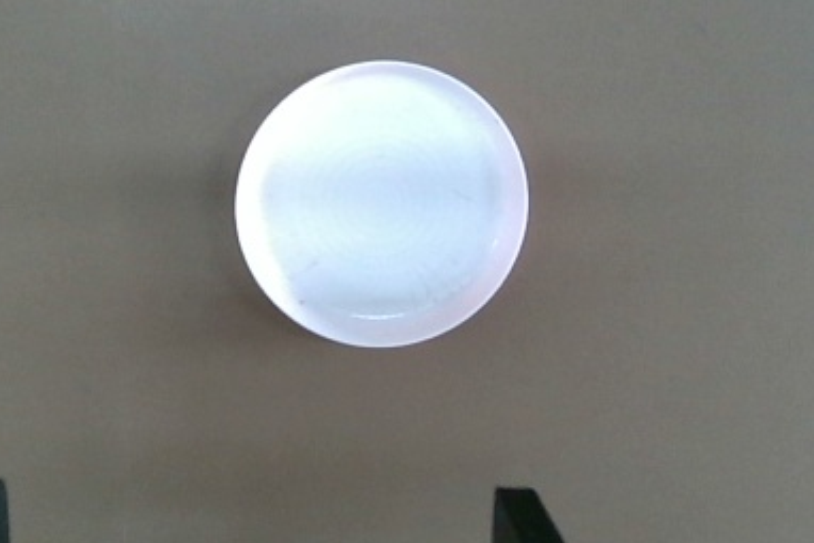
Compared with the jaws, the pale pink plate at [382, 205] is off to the right.
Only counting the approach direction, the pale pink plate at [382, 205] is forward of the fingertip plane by 378 mm.
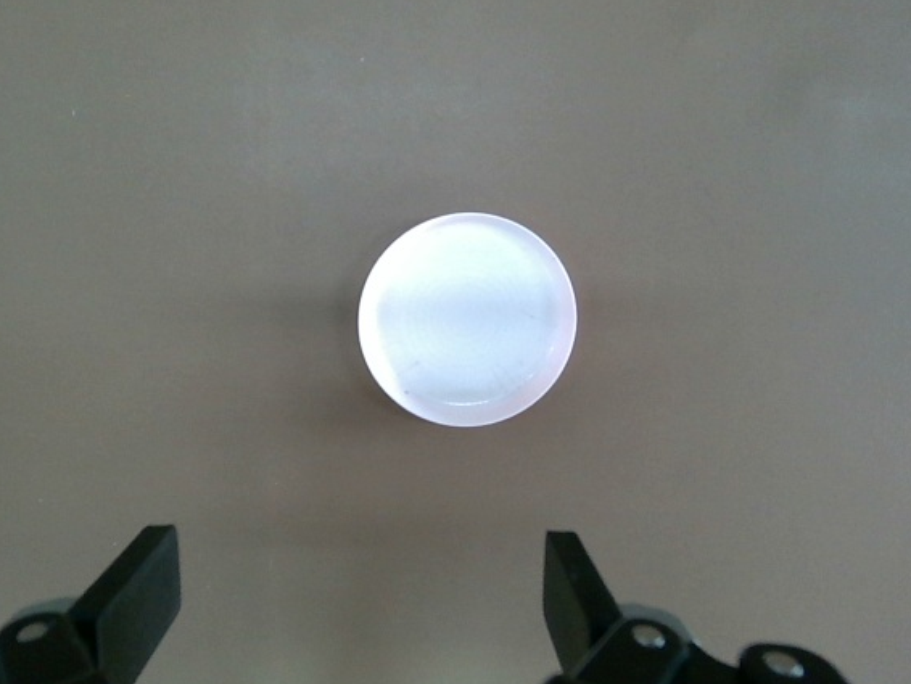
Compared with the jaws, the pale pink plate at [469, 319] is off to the right.
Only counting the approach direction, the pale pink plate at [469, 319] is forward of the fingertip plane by 384 mm.
